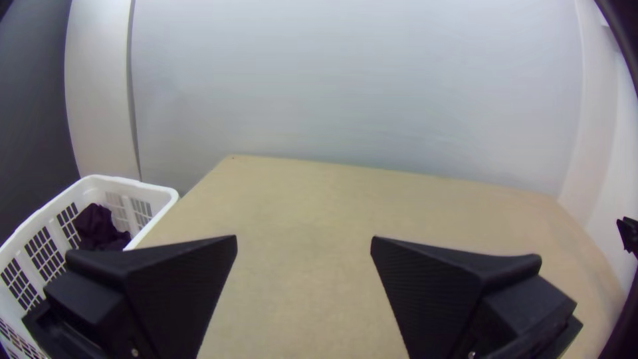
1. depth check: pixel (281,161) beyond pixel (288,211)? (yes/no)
Yes.
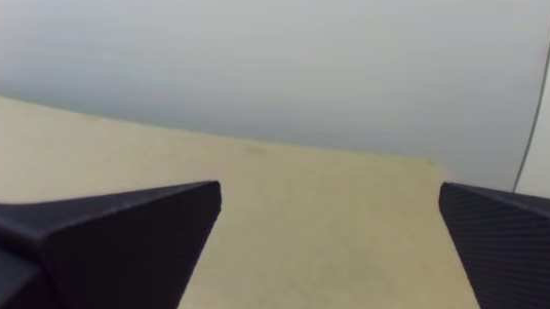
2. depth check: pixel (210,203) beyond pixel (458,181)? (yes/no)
No.
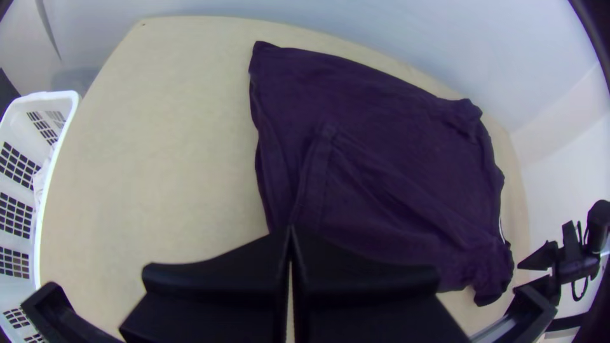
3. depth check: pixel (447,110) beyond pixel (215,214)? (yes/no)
Yes.
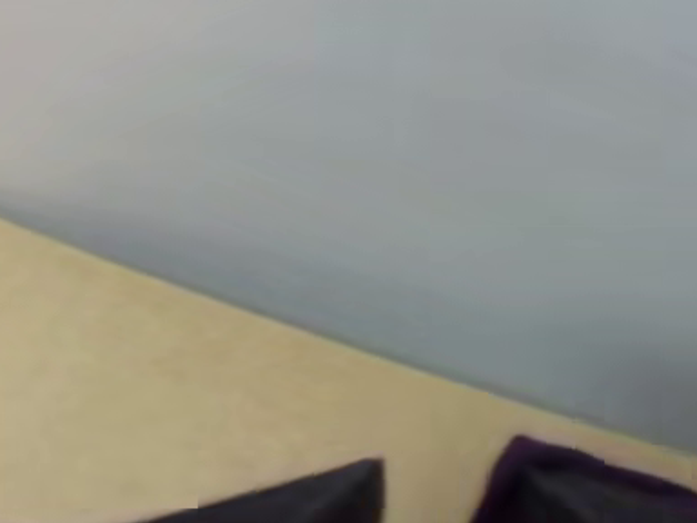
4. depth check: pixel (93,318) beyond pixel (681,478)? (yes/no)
Yes.
